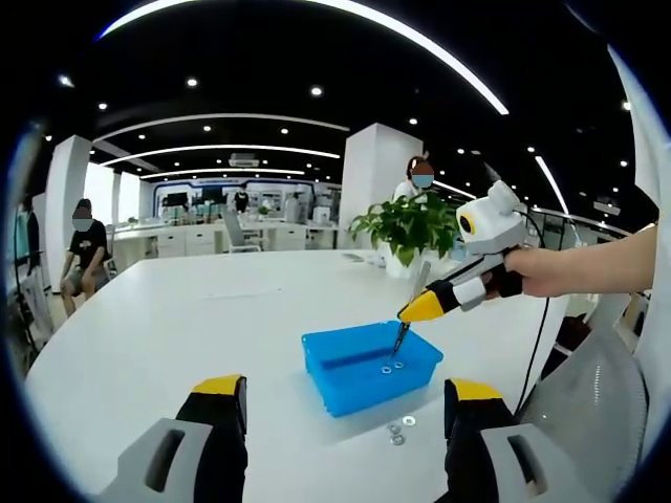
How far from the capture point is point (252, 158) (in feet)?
13.835

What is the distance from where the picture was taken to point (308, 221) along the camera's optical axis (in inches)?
135.59

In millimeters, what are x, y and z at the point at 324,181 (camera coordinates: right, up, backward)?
(-508, 2106, -4767)

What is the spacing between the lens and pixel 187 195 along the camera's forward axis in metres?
3.689

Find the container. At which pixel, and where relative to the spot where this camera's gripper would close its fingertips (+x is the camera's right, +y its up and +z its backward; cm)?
[336,389], offset (-1.4, -6.0, -8.9)

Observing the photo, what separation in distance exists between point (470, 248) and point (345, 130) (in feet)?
12.925

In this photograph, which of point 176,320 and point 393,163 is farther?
point 393,163

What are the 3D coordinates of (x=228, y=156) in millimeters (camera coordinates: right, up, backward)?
(-2728, 2687, -4036)

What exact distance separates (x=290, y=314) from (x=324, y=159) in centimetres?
490.8

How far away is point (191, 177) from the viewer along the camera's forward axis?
391.5 cm

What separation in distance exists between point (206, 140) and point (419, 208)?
4.714 m

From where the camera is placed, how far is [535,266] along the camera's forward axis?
0.172 meters

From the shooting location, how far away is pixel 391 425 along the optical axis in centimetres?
20.8

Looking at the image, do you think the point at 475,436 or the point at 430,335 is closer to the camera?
the point at 475,436

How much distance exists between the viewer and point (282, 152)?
430.4 centimetres

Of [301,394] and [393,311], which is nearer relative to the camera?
[301,394]

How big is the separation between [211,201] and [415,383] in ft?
17.295

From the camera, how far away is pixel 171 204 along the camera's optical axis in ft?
11.765

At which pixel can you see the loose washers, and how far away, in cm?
(397,428), 20.5 cm
